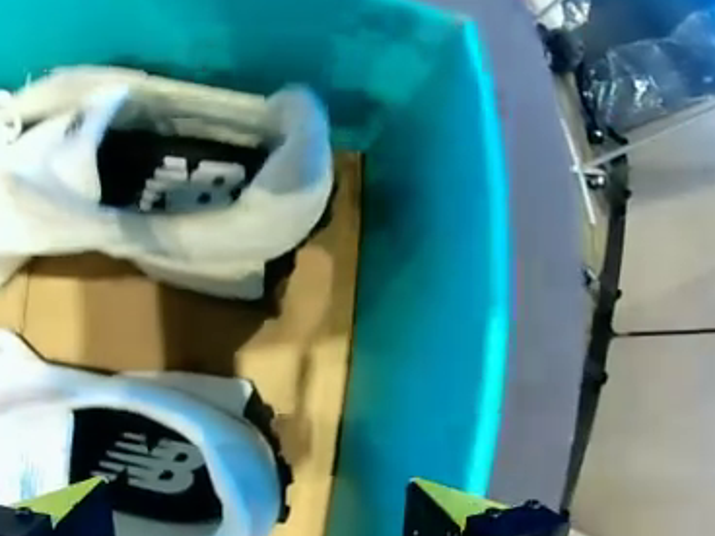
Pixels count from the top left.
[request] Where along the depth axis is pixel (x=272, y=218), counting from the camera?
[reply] 15.7 centimetres
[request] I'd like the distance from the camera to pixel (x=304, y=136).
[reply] 13.9 centimetres
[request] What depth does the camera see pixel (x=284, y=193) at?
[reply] 14.8 centimetres
